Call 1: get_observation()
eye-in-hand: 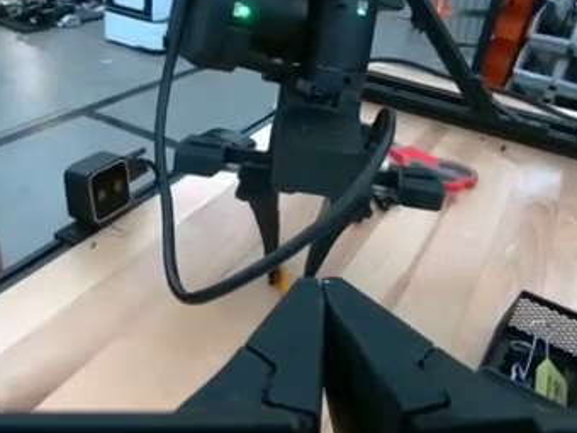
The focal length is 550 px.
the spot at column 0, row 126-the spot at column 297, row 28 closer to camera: the spot at column 297, row 28
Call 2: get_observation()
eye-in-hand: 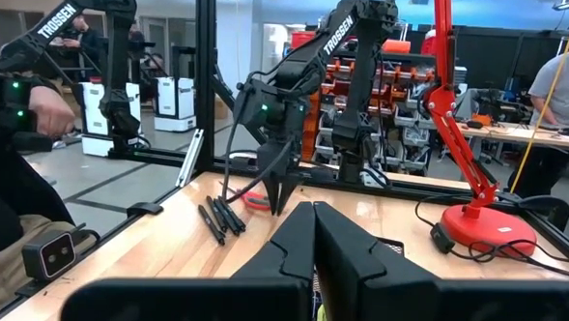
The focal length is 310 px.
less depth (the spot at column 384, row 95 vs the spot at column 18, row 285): the spot at column 18, row 285
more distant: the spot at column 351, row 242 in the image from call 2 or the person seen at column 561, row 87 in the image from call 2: the person seen at column 561, row 87 in the image from call 2
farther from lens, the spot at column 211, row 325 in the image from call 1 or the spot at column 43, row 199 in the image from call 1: the spot at column 43, row 199 in the image from call 1
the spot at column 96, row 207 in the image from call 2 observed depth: 223.4 centimetres
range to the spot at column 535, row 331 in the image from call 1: 36.9 centimetres
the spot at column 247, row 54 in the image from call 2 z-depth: 484.5 centimetres
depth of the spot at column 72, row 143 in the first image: 225.9 centimetres
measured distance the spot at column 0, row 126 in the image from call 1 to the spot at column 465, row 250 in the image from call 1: 234.0 centimetres
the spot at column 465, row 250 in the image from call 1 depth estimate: 47.4 centimetres
